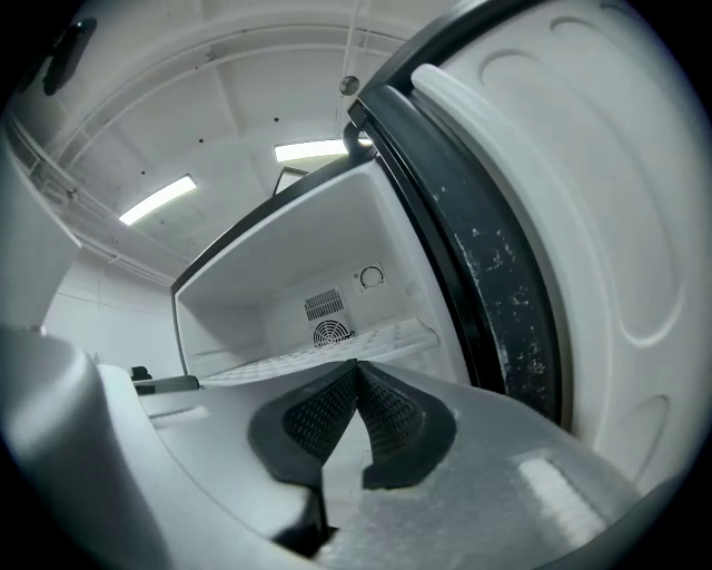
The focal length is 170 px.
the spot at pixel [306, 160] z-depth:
232cm.
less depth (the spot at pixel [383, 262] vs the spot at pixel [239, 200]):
The spot at pixel [383, 262].
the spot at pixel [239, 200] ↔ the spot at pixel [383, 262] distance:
340cm.
